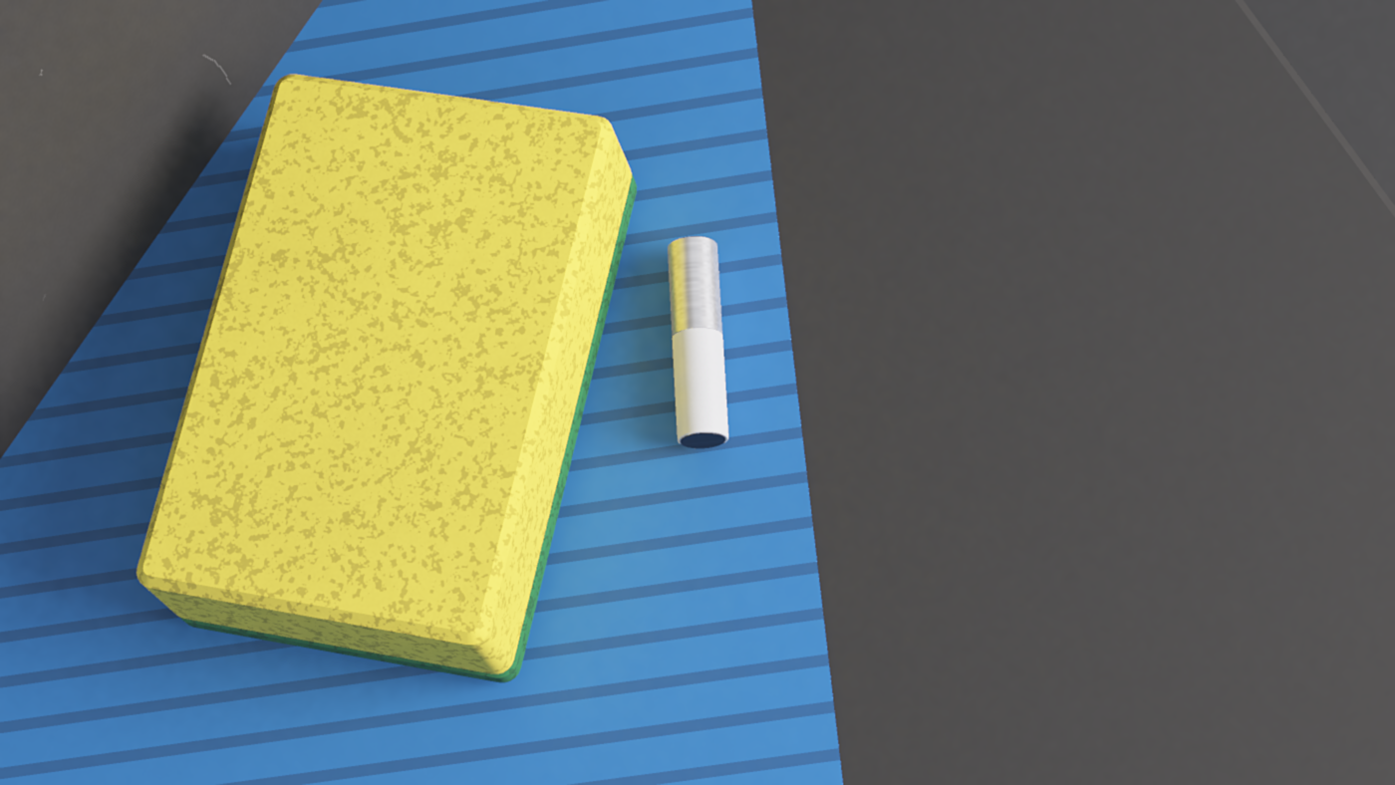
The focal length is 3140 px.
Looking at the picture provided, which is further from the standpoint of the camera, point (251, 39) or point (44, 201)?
point (251, 39)

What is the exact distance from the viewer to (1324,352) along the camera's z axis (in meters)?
0.639

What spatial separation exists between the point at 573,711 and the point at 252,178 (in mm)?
130

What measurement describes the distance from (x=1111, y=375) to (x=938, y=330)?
37mm

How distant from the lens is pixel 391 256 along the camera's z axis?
25.28 inches

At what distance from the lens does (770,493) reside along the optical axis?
64.6 centimetres

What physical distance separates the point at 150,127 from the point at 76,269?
0.034 meters

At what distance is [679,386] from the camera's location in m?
0.648

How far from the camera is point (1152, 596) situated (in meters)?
0.627

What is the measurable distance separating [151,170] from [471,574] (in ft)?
0.409

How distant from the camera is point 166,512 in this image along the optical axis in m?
0.631

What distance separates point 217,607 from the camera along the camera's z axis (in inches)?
24.84

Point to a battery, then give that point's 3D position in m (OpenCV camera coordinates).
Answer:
(697, 343), at (0.000, -0.010, 0.649)

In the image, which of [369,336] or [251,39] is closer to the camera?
[369,336]

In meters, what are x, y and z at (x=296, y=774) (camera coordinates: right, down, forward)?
(-0.082, 0.078, 0.642)

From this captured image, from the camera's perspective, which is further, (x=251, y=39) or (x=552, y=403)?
(x=251, y=39)

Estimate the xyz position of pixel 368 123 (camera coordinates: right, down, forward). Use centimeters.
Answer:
(-6.9, -5.6, 65.4)

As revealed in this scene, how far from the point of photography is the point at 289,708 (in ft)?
2.122
